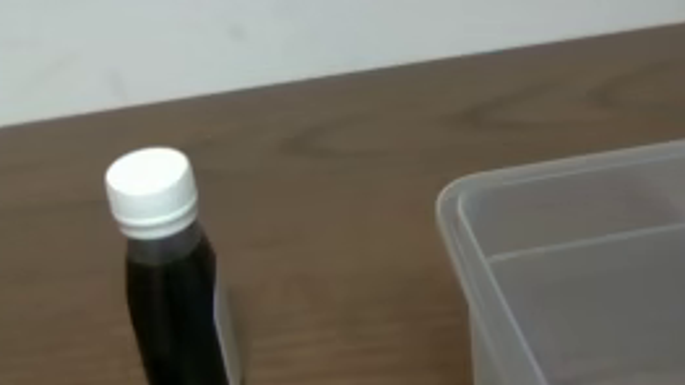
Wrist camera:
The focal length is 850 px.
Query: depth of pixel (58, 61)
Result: 23.3 in.
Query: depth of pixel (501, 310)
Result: 10.0 in.
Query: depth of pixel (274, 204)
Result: 19.3 in.
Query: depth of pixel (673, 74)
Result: 23.2 in.
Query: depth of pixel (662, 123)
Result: 20.9 in.
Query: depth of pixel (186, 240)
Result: 12.1 in.
